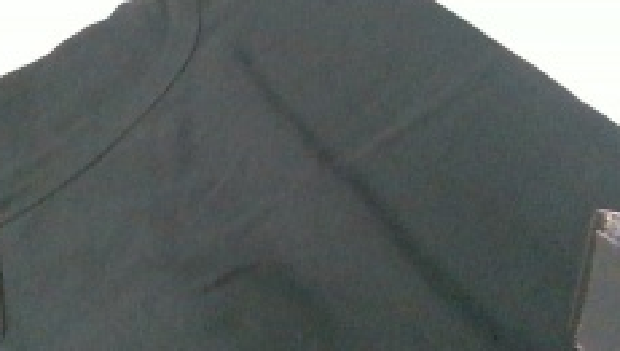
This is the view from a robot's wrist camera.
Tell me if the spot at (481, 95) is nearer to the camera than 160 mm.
No
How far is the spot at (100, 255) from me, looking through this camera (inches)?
Around 9.2 in
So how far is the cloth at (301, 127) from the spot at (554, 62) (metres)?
Around 0.117 m
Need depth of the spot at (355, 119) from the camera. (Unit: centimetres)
Around 26.7 cm
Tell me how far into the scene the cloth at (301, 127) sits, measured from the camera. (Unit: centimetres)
Around 26.7 cm
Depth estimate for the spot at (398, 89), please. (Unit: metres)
Around 0.274 m
